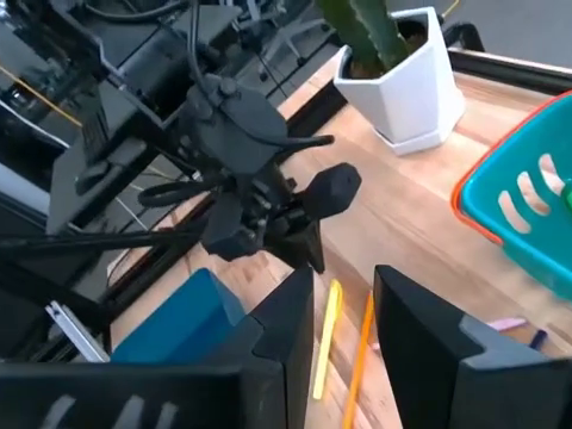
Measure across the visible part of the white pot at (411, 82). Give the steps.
True size ~ 13.3 cm
Edges: (349, 101), (450, 67)
Size in pixels = sqrt((450 - 349)**2 + (101 - 67)**2) = 107 px
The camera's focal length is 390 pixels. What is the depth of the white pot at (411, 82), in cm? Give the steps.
Distance = focal length * true size / size in pixels = 390 * 13.3 / 107 = 48.5 cm
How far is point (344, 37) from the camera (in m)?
0.471
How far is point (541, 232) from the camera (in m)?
0.378
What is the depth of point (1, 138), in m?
3.178
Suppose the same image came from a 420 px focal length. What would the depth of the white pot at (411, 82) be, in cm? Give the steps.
Distance = focal length * true size / size in pixels = 420 * 13.3 / 107 = 52.2 cm
